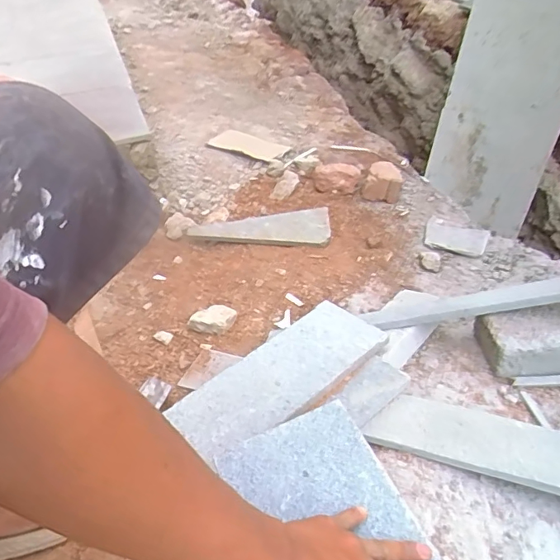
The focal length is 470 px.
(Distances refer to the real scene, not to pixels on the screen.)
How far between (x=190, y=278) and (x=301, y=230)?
270 millimetres

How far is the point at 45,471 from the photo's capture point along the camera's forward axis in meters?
0.220

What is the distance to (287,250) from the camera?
976 millimetres

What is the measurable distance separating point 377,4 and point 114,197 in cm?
246.4

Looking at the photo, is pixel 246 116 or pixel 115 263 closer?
pixel 115 263

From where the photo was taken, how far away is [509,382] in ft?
2.112

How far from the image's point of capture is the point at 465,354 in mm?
696

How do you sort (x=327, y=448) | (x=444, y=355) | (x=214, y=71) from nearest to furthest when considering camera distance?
1. (x=327, y=448)
2. (x=444, y=355)
3. (x=214, y=71)

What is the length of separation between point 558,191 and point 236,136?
1.050m

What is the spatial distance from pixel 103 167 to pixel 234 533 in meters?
0.245

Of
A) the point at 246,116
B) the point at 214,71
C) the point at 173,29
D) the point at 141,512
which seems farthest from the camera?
the point at 173,29

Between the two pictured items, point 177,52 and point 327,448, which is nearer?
point 327,448

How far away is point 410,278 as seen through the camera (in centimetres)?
90.2

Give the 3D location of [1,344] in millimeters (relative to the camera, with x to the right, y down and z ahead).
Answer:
(-121, 28, 206)

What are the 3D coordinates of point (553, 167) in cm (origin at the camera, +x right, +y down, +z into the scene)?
(90.4, -37.2, 156.8)

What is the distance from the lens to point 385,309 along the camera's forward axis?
756 millimetres

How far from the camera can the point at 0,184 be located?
269mm

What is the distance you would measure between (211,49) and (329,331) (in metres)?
1.761

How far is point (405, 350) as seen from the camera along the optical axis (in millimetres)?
709

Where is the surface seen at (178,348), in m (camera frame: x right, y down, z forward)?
(-0.161, 0.108, 0.754)

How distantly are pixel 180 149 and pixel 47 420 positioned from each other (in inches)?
46.68

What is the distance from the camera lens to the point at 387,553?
39.8 centimetres

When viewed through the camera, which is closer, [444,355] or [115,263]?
[115,263]
